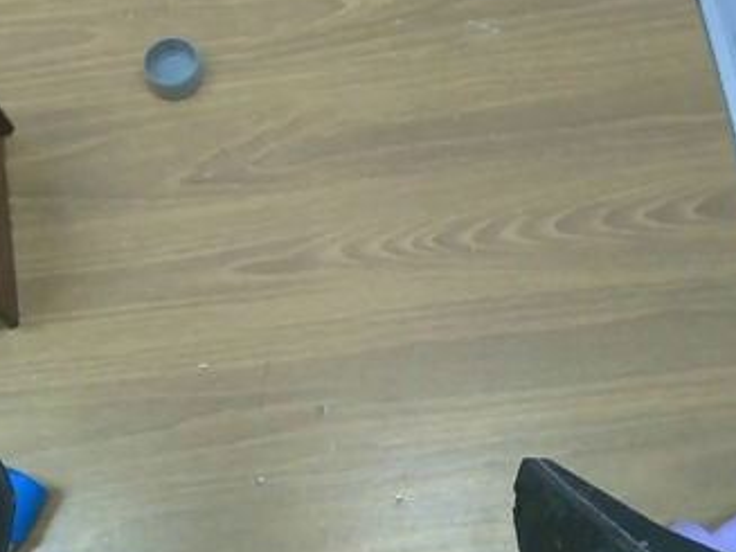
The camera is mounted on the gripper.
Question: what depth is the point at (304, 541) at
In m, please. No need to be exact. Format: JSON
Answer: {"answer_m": 0.43}

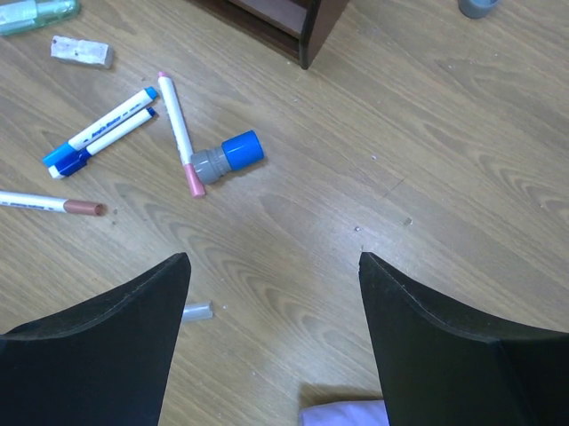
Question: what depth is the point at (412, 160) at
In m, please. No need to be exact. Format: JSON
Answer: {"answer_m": 0.32}

